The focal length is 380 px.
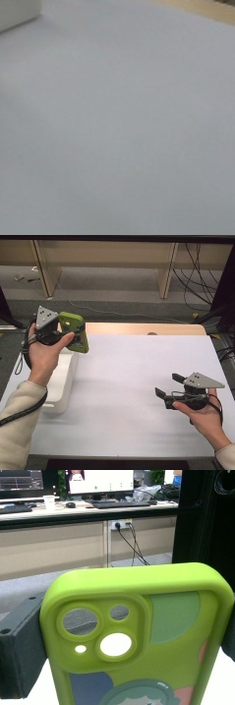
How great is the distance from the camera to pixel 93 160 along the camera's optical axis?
264 mm

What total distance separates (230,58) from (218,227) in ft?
0.64

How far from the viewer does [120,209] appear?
23.2 cm

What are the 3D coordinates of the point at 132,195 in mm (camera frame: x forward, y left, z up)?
(241, -9, -49)

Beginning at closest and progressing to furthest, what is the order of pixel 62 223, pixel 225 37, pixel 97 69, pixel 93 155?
1. pixel 62 223
2. pixel 93 155
3. pixel 97 69
4. pixel 225 37

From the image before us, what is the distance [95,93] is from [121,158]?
0.262 ft

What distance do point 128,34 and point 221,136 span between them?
0.17 metres

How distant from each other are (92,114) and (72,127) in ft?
0.07

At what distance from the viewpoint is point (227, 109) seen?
12.11 inches

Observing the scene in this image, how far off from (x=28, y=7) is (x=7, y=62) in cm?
8.5

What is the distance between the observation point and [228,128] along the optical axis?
0.948 feet

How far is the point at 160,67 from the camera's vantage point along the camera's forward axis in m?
0.35

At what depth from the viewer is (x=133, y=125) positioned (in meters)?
0.29

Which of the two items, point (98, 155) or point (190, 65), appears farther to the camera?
point (190, 65)

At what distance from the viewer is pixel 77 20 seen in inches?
17.07

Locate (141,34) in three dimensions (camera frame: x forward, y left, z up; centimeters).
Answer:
(40.6, -2.5, 8.8)

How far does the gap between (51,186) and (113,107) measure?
9.1cm

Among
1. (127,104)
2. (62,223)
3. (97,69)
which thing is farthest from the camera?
(97,69)

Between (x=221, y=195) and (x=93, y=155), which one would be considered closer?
(x=221, y=195)

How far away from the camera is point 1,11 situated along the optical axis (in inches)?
15.33

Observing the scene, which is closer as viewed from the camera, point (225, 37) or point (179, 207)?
point (179, 207)

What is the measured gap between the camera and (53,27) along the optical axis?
0.42 metres

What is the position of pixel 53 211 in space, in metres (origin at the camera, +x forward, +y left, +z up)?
(0.231, 0.039, -0.057)
